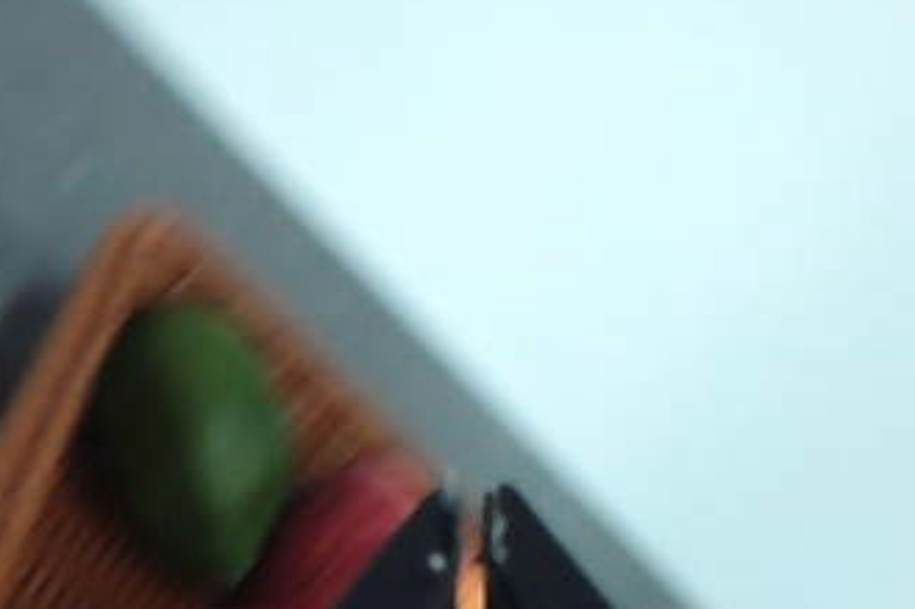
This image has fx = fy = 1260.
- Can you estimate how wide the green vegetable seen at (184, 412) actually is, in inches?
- 2 in
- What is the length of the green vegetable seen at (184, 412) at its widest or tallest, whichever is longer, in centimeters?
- 8 cm
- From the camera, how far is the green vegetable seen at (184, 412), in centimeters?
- 37 cm
